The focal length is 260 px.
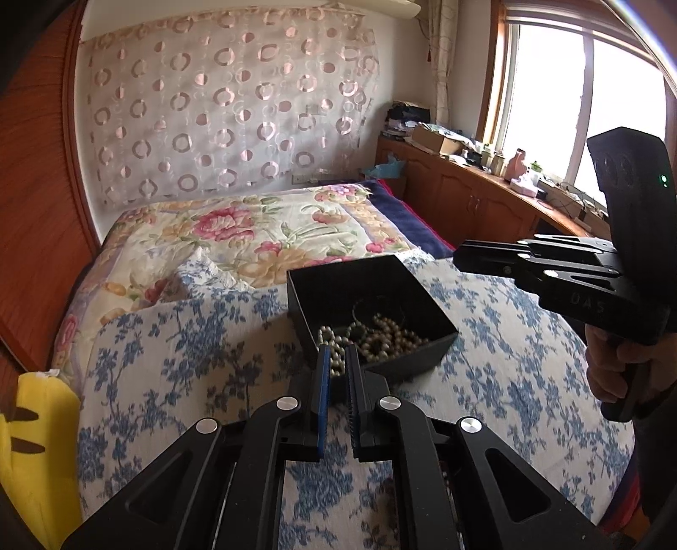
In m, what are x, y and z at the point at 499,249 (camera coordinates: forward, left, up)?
(0.137, -0.099, 0.023)

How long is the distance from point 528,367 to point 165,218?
133.5 cm

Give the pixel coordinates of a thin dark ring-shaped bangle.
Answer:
(377,307)

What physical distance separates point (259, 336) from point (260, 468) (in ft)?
0.723

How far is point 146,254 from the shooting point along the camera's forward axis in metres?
0.767

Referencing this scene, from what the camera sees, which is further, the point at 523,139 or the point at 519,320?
the point at 523,139

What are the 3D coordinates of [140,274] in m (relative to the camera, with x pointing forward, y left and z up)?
(0.683, 0.658, 0.044)

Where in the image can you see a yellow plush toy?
[30,444]

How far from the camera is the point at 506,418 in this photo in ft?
0.664

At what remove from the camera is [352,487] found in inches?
6.20

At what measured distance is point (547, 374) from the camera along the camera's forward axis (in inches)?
9.49

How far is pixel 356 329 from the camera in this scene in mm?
263

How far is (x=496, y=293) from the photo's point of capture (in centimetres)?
35.3

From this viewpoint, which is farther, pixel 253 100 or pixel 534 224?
pixel 253 100

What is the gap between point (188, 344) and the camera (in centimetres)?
24.2

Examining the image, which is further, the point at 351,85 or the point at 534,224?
the point at 351,85

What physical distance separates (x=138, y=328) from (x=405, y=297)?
31.9 cm

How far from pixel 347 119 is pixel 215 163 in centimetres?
107.9

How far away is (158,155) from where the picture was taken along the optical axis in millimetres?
1364
